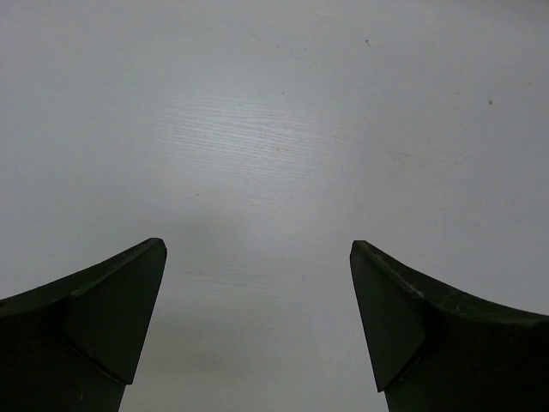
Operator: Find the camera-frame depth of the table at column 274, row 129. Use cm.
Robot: Approx. 43.0 cm
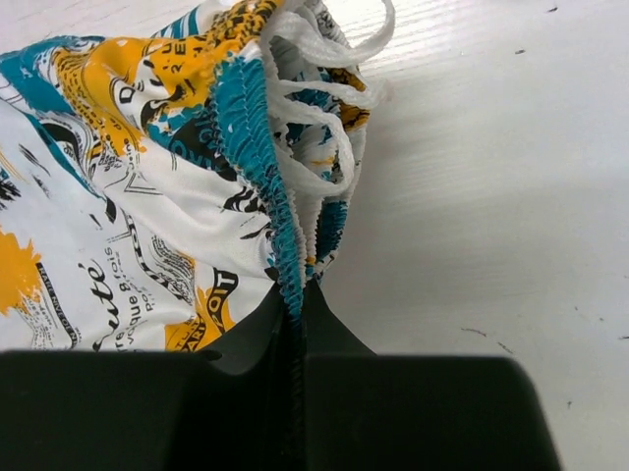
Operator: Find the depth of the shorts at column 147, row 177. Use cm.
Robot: Approx. 15.5 cm
